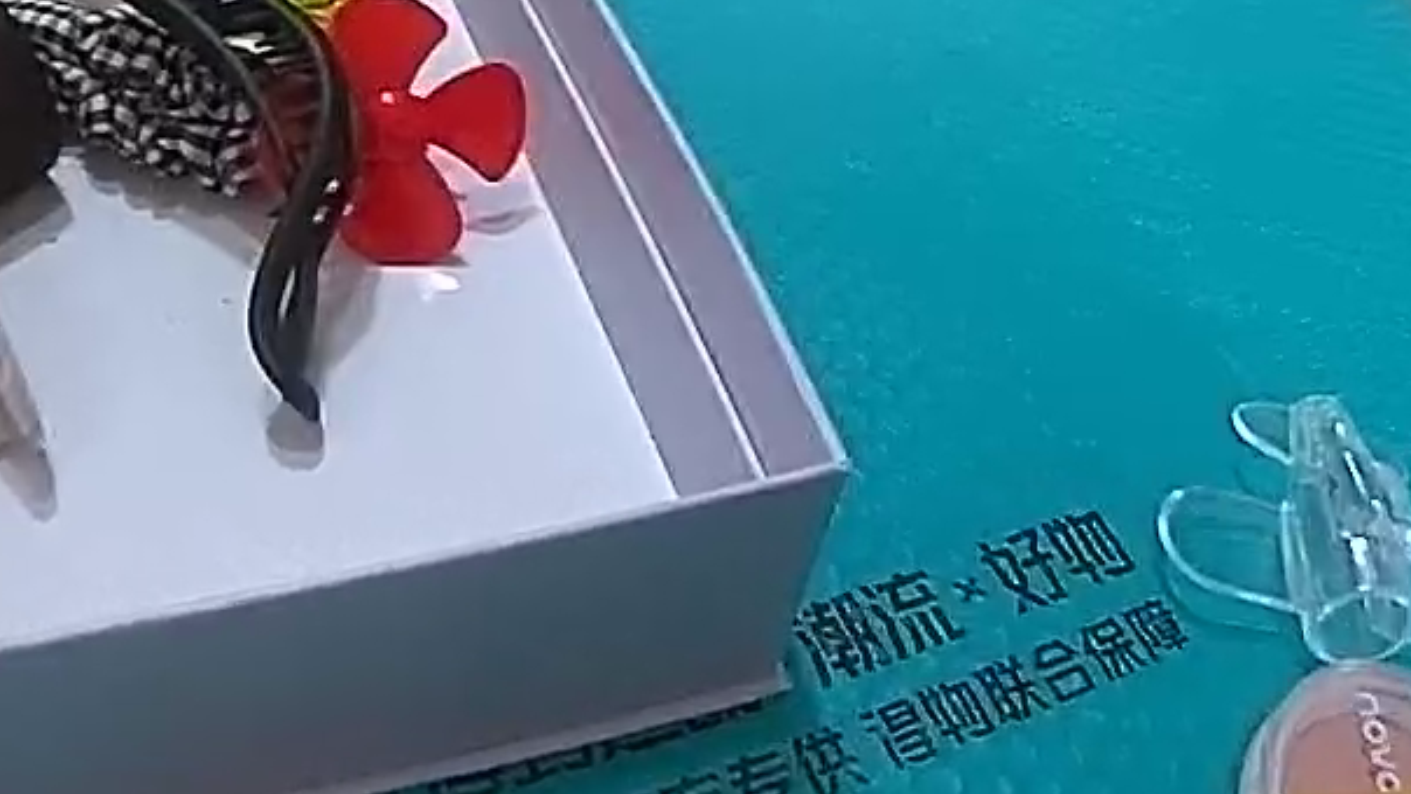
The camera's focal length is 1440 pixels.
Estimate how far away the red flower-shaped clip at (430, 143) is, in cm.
29.1
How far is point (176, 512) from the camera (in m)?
0.24
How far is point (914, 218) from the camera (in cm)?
31.0
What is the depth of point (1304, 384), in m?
0.28
